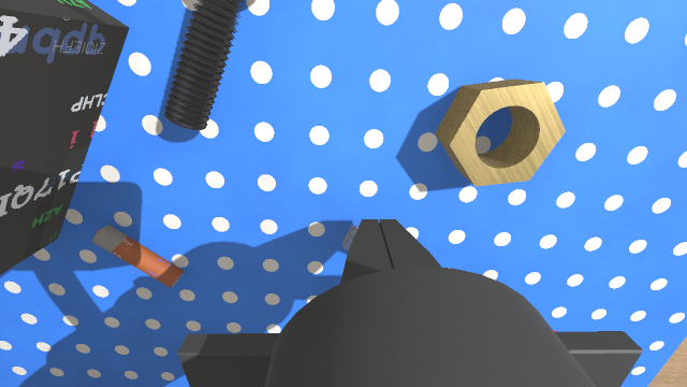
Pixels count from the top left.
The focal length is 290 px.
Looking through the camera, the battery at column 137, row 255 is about 15.1 cm away.
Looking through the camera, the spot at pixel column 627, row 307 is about 17.9 cm away.
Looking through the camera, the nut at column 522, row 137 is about 12.4 cm away.
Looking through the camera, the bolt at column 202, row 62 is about 10.5 cm away.
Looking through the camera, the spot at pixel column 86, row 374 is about 20.3 cm away.
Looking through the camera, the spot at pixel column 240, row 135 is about 13.4 cm away.
